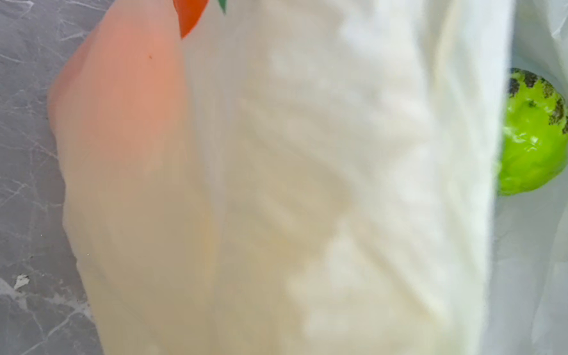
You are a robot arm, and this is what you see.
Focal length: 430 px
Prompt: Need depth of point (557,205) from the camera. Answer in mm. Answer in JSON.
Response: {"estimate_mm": 259}

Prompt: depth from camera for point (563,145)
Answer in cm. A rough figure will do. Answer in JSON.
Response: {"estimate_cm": 25}

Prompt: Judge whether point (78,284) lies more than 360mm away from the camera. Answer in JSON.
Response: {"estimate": false}

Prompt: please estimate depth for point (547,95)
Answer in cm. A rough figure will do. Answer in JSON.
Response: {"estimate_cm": 25}

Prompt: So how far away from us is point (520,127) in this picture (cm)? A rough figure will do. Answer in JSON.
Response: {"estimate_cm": 25}

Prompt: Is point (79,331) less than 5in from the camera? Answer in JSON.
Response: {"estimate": false}

